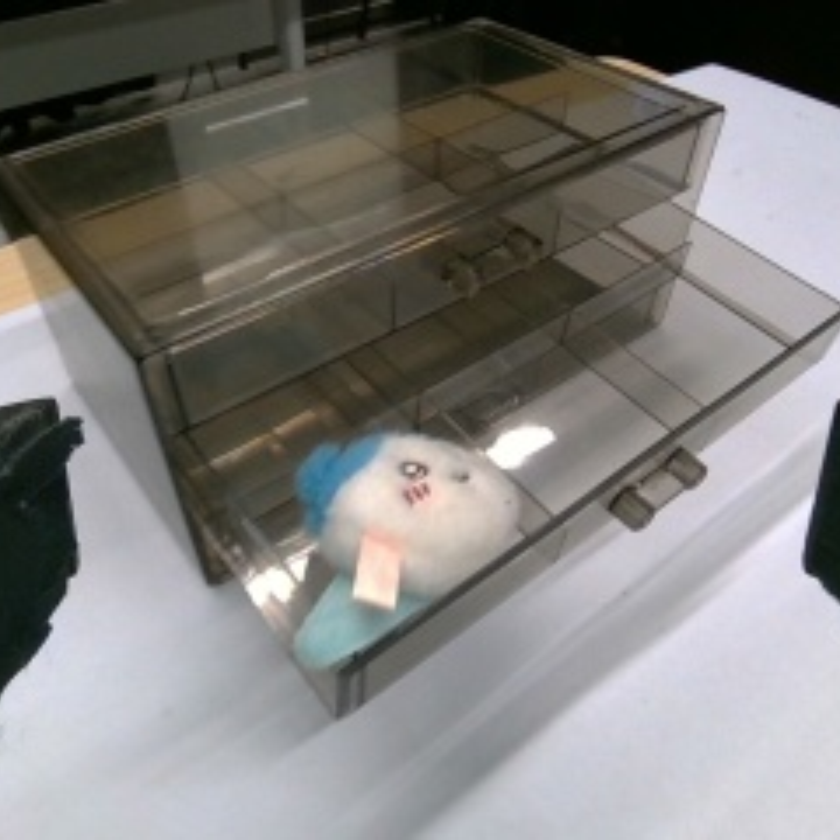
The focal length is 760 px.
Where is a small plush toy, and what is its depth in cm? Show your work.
Position in the image: (407, 498)
Edges: (318, 550), (493, 553)
Apparent size = √((493 − 318)² + (553 − 550)²) = 175 px
True size ≈ 4.4 cm
Distance = focal length × true size / apparent size = 760 × 4.4 / 175 = 19.1 cm
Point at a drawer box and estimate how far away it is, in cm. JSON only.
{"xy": [386, 243], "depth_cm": 22.0}
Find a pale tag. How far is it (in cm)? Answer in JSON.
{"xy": [379, 558], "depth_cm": 17.8}
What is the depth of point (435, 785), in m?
0.212
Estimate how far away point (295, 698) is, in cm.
23.0
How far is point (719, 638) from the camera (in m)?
0.241
